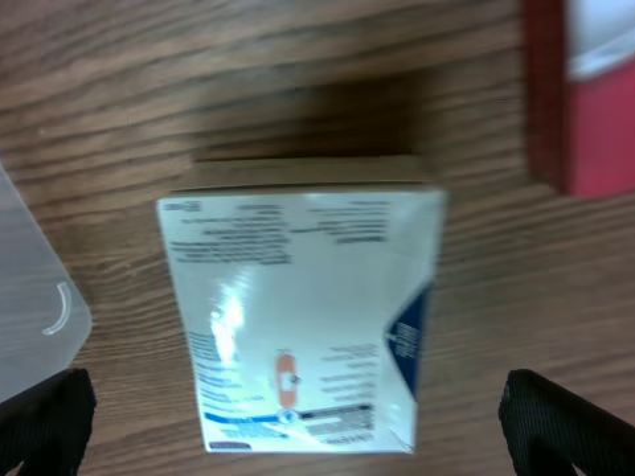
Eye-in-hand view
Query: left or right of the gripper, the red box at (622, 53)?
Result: right
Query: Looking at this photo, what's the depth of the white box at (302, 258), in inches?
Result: 5.0 inches
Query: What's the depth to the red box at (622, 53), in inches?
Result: 4.0 inches
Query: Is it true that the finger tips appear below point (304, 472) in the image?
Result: no
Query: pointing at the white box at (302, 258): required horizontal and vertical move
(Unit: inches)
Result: right 0.1 inches, up 0.5 inches
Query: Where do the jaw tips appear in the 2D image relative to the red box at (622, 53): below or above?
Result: below
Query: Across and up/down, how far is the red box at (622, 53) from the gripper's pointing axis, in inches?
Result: right 3.1 inches, up 2.7 inches
